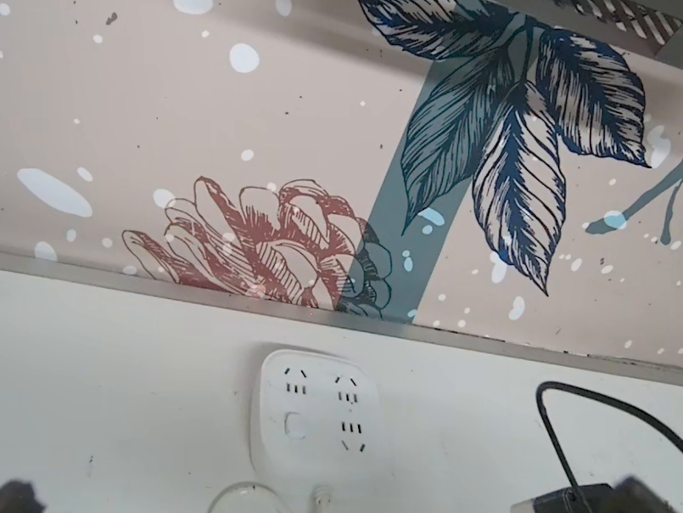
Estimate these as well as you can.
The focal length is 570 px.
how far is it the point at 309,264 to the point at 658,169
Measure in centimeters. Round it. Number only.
35

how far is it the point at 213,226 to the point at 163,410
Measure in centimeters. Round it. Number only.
16

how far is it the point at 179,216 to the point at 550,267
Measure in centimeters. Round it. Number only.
39

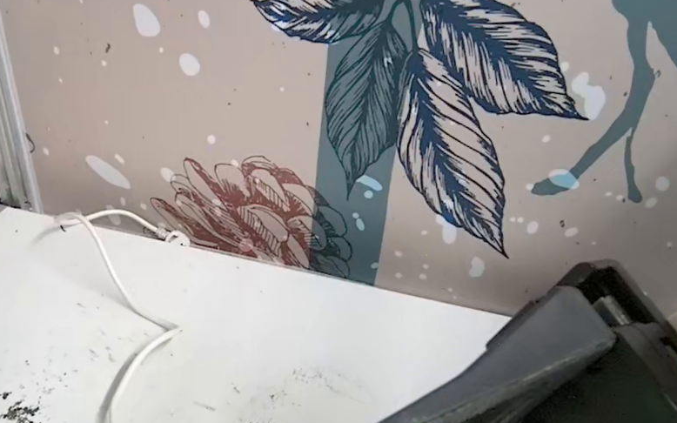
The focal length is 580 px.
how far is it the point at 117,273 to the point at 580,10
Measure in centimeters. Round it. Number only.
51

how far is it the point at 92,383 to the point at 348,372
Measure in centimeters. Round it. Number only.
24

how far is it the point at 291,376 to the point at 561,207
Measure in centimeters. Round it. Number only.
33

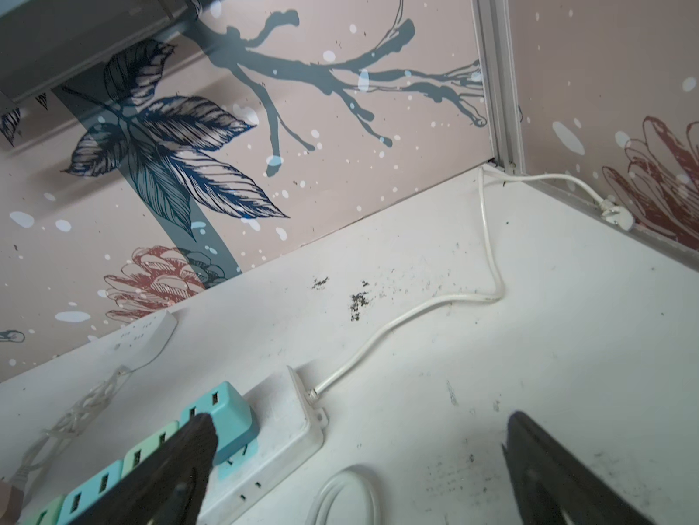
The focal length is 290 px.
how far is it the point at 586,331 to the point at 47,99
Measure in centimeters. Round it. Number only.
76

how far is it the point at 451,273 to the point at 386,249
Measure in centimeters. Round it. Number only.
12

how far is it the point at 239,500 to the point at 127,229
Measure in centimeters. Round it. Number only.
54

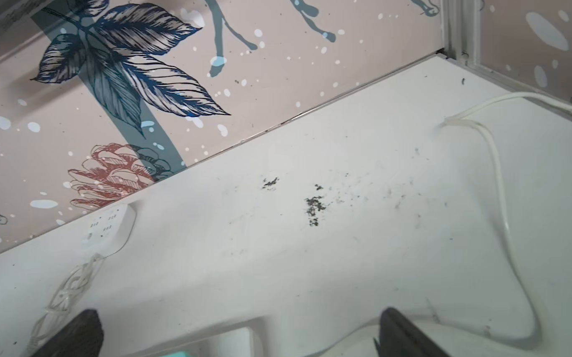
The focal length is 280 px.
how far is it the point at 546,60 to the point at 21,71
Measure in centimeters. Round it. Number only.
83

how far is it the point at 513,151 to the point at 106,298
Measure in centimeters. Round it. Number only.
55

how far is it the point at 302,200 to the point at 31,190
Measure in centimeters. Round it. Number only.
64

